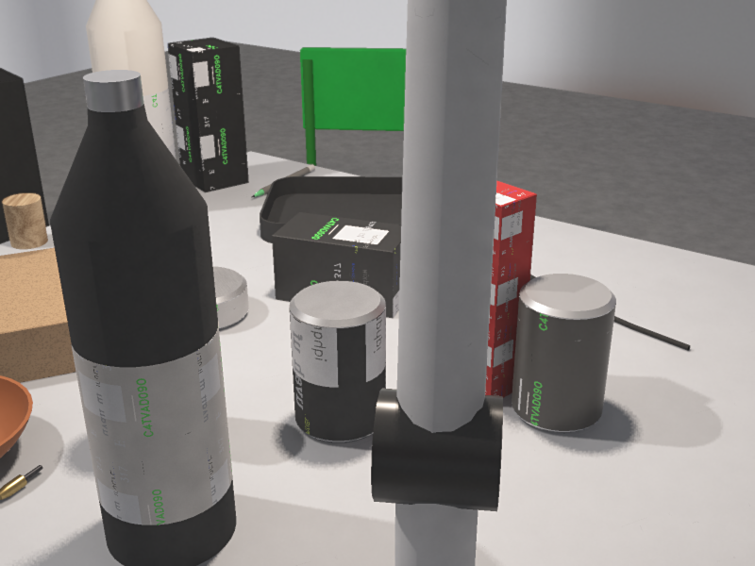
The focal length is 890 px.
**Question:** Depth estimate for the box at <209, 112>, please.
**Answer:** Roughly 1180 millimetres.

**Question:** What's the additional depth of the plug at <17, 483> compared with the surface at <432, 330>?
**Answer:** I'd say 253 millimetres.

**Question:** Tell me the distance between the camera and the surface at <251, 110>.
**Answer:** Close to 5084 millimetres.

